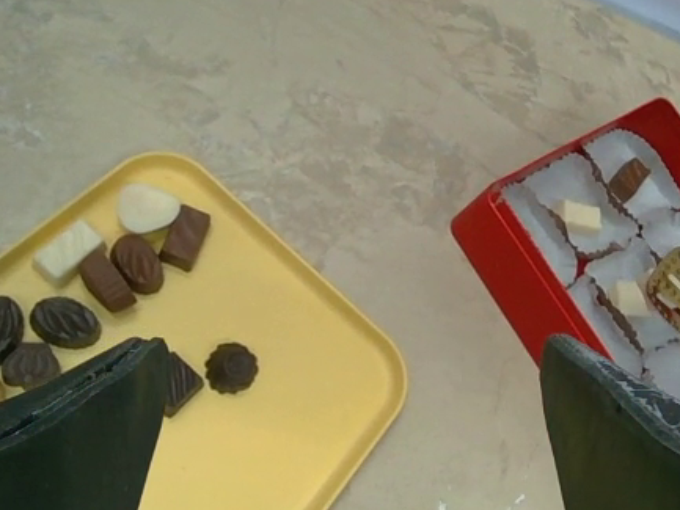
The red box @ [536, 305] is placed, relative to the yellow plastic tray @ [263, 449], to the right in this shot.
Sliding the red box @ [536, 305] over to the yellow plastic tray @ [263, 449] would move it in the image in this vertical direction: down.
